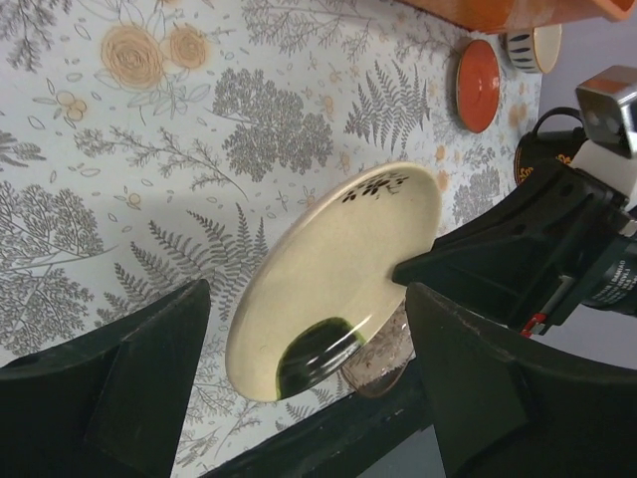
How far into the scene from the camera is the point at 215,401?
1.100 ft

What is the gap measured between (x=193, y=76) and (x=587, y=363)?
29.1 centimetres

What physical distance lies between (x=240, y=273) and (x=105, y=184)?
12.7 centimetres

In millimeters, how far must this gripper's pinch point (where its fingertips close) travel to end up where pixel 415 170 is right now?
84

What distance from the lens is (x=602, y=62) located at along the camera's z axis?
0.672 meters

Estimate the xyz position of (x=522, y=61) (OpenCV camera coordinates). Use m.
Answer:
(0.316, -0.271, 0.576)

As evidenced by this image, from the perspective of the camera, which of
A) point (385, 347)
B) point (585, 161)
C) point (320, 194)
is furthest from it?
point (385, 347)

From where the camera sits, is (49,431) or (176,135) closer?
(49,431)

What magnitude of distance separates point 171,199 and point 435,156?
0.357 meters

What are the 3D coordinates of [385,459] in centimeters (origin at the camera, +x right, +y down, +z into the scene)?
(10.3, 29.9, 53.4)

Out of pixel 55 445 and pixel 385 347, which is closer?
pixel 55 445

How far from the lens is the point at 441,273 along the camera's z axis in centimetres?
25.1

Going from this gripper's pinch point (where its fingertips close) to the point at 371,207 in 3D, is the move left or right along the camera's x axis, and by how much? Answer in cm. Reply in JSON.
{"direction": "right", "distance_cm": 3.3}

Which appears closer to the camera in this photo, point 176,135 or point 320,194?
point 176,135

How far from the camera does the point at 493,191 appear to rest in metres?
0.637

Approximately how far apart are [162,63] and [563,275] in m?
0.291

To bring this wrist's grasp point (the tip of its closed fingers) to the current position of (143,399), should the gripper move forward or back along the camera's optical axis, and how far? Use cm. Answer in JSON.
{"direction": "back", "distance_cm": 5.7}

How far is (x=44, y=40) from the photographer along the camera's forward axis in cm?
22.3

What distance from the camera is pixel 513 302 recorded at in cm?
24.6

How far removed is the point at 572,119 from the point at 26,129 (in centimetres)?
74.5

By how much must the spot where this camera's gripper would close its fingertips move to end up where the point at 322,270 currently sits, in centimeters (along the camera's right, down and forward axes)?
(0.8, -0.3, 6.1)

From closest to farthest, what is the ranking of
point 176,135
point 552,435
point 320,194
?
point 552,435 < point 176,135 < point 320,194

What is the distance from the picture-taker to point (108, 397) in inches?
3.03

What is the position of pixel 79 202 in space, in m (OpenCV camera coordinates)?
(-0.147, -0.025, 0.246)

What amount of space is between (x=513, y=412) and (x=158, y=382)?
0.273ft

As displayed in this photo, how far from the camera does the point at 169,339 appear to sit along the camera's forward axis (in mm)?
108

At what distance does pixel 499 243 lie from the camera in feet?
0.767
